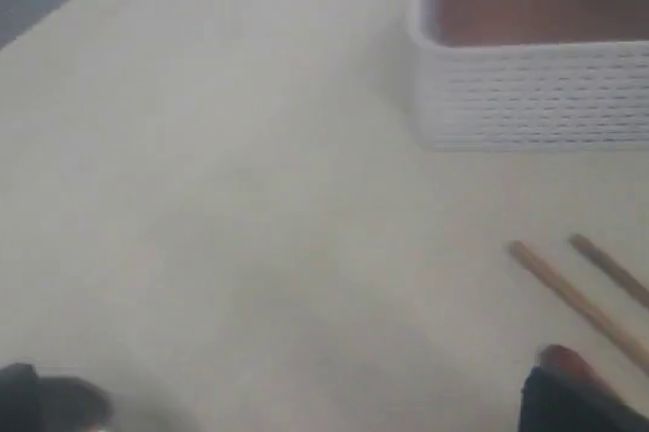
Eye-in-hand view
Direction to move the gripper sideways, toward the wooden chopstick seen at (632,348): right.
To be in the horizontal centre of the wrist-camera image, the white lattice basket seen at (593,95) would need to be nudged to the left.
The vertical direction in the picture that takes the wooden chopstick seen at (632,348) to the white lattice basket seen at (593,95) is up.
